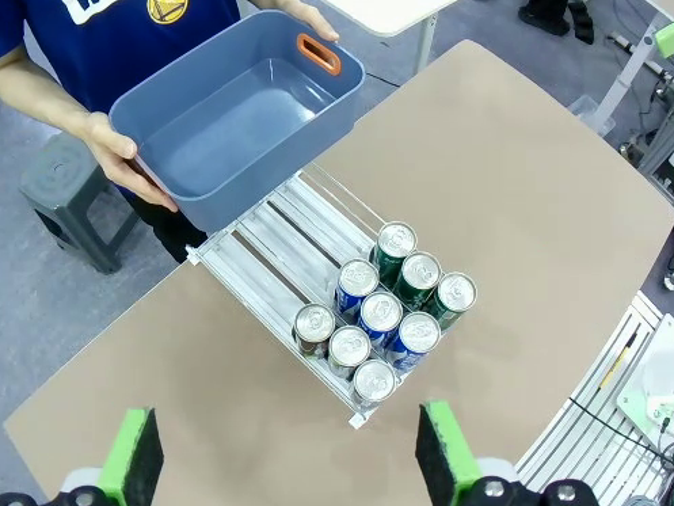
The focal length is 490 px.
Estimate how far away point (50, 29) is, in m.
0.543
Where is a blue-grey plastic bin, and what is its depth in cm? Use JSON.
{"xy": [252, 105], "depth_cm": 65.1}
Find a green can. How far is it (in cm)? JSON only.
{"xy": [398, 238], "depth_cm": 54.4}
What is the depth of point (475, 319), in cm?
72.3
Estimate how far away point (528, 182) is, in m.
0.808
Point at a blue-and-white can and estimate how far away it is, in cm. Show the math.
Position in the image: (418, 335)
Edge pixels: (398, 328), (425, 355)
Apparent size = sqrt((425 - 398)^2 + (355 - 328)^2) = 38 px
Actual size: about 4.7 cm
Distance = focal length * actual size / apparent size = 490 * 4.7 / 38 = 60.6 cm
